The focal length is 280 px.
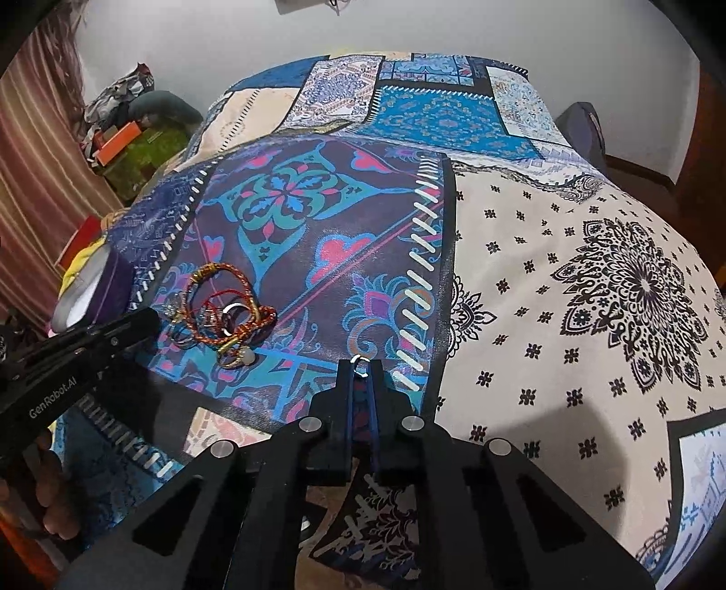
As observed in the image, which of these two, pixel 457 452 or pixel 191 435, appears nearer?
pixel 457 452

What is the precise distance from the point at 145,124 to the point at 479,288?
69.24 inches

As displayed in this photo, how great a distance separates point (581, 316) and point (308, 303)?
130 mm

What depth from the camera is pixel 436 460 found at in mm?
60

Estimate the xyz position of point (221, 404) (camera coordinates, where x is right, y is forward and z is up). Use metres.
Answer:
(-0.067, 0.124, -0.053)

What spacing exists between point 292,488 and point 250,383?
85 mm

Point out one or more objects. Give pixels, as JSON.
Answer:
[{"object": "small silver ring", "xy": [361, 361]}]

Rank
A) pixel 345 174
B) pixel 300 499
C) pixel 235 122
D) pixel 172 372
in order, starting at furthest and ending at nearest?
pixel 235 122
pixel 345 174
pixel 172 372
pixel 300 499

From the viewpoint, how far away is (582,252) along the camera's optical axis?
0.106 m

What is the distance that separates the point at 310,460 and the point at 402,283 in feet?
0.318

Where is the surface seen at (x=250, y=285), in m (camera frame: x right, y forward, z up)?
(-0.061, 0.158, 0.009)

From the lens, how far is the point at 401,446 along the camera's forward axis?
71mm

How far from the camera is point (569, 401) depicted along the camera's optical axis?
0.068 metres

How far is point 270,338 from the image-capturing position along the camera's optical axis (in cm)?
14.6

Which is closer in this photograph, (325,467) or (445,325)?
(325,467)

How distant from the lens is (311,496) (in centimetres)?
9.6

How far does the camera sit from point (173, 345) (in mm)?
148

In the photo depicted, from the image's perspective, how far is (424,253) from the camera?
0.466 ft
